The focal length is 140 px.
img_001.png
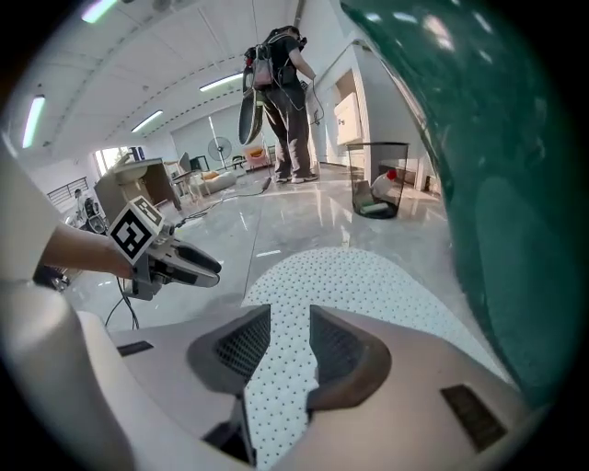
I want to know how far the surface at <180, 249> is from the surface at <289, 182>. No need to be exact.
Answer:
Approximately 126cm.
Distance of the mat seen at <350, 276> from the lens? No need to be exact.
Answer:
Approximately 29cm.
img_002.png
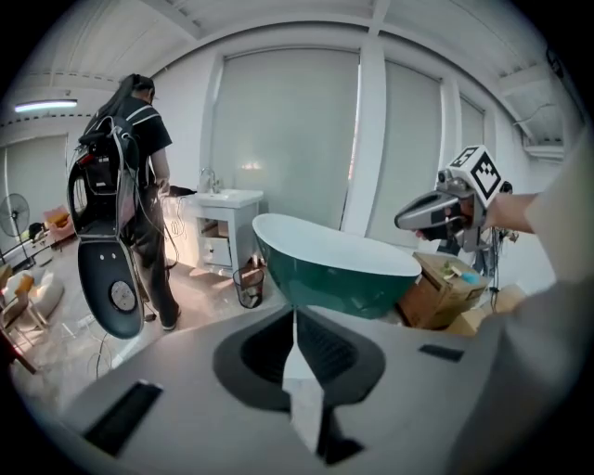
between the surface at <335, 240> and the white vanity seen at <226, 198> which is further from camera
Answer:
The surface at <335, 240>.
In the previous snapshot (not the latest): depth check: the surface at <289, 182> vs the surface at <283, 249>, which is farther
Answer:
The surface at <289, 182>.
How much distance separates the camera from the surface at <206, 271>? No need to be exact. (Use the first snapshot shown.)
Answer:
Approximately 21cm.
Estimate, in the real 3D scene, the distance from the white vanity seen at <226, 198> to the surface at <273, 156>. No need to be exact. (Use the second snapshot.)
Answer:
Approximately 71cm.
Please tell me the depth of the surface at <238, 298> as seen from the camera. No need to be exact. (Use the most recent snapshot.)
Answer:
Approximately 101cm.
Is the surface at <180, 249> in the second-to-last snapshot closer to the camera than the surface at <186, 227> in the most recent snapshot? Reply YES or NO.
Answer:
YES.
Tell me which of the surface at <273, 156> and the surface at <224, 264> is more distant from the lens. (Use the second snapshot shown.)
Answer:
The surface at <273, 156>.
